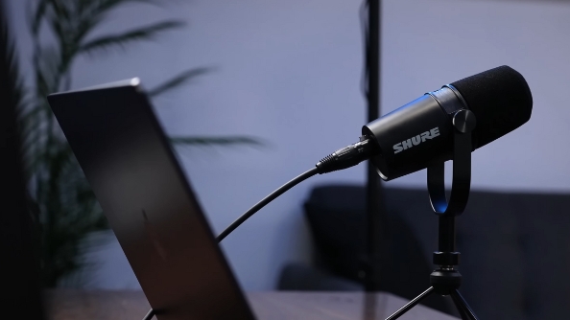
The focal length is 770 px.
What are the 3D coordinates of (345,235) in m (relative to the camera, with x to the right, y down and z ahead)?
(0.17, 0.21, 2.15)

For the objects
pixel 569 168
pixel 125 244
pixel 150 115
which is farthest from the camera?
pixel 569 168

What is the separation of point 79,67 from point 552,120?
4.96 ft

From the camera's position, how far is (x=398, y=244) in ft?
6.78

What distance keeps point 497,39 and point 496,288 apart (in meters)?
0.84

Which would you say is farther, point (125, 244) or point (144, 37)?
point (144, 37)

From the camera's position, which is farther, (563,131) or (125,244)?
(563,131)

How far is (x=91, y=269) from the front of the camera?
7.28ft

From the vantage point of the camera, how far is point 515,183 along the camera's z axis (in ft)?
8.23

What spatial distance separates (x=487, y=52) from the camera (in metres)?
2.47

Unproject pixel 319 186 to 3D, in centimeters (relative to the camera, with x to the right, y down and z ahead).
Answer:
(10, 8, 228)

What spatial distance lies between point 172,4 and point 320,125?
1.87ft

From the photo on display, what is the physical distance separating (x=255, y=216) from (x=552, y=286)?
896 millimetres

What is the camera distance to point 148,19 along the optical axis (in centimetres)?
230

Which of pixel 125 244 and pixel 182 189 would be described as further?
pixel 125 244

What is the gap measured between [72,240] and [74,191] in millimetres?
136

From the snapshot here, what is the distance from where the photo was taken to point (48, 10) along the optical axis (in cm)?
221

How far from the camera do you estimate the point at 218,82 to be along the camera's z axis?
2311 millimetres

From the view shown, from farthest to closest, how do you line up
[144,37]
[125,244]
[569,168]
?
[569,168], [144,37], [125,244]

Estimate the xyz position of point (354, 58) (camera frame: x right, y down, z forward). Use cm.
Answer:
(22, -32, 241)

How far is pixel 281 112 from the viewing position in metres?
2.35

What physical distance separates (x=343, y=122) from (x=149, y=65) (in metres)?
0.61

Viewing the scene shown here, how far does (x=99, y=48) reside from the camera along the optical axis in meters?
2.23
